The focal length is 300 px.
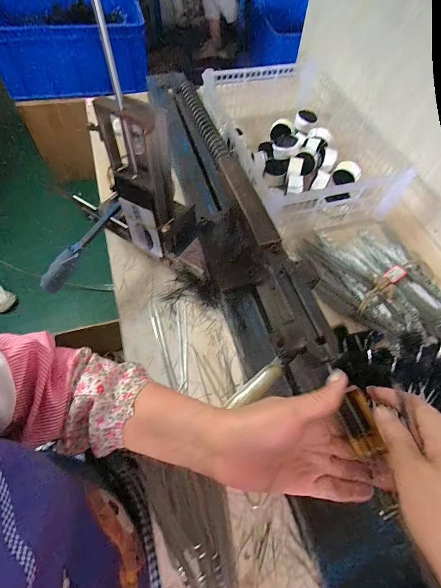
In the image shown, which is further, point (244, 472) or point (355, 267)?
point (355, 267)

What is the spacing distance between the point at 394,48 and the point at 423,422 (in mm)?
662

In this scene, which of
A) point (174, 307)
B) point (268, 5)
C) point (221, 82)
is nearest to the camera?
point (174, 307)

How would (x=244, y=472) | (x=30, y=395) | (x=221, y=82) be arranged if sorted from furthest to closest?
(x=221, y=82) → (x=30, y=395) → (x=244, y=472)

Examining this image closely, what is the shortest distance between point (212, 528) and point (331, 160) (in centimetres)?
65.2

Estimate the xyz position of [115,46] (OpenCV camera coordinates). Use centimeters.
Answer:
(-41.1, -96.6, 114.8)

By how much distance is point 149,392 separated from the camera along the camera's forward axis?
0.921 feet

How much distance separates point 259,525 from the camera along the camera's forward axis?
1.144ft

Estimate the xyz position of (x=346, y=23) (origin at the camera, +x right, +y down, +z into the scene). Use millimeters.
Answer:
(252, -541, 593)

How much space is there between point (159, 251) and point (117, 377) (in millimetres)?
196

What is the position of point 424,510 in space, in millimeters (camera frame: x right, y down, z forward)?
(121, 128, 177)

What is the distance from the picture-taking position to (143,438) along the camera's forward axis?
10.59 inches

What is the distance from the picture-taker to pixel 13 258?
120.7 cm

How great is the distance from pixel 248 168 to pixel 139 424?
0.503 m

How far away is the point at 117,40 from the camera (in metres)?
1.122

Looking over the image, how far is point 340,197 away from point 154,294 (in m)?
0.349

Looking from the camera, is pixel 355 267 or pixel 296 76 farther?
pixel 296 76

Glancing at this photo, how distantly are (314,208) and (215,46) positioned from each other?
2.079 m

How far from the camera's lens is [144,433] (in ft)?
0.873

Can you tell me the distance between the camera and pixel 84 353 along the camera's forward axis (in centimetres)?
30.7

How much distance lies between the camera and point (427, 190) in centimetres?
55.8

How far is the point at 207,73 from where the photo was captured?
61.5 centimetres

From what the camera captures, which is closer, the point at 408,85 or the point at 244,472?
the point at 244,472
